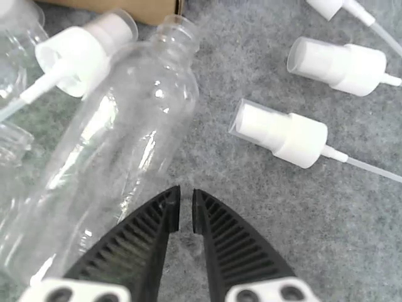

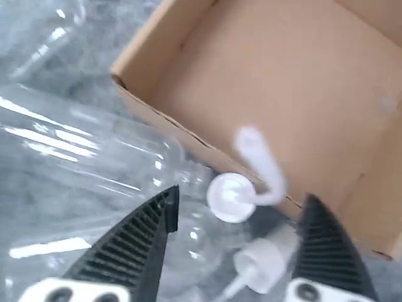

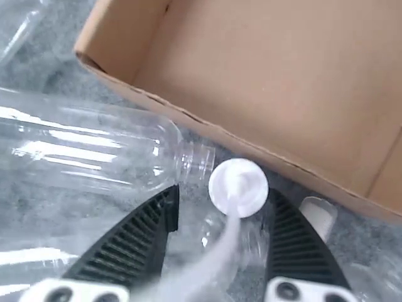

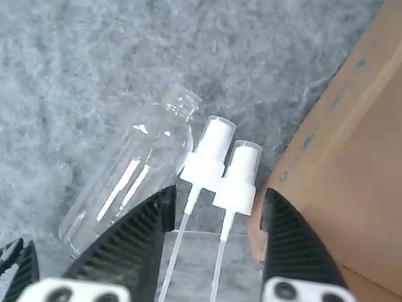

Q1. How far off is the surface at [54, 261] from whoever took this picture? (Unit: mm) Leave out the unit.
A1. 201

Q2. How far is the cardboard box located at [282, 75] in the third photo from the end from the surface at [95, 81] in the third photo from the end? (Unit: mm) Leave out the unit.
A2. 124

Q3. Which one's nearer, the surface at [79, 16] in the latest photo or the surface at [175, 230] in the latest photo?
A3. surface at [79, 16] in the latest photo

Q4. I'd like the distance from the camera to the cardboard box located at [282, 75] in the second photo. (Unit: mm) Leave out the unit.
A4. 196

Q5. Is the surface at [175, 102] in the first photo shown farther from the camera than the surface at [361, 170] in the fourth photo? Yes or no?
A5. no

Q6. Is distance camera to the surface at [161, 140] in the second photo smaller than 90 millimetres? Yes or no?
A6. no

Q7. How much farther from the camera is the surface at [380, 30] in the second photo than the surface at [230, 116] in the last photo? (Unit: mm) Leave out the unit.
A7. 34

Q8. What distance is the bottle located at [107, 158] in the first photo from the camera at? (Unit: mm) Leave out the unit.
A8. 126

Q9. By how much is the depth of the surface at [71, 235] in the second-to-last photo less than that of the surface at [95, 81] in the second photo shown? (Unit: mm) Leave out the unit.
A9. 24

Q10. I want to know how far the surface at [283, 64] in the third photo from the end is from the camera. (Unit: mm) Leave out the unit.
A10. 197

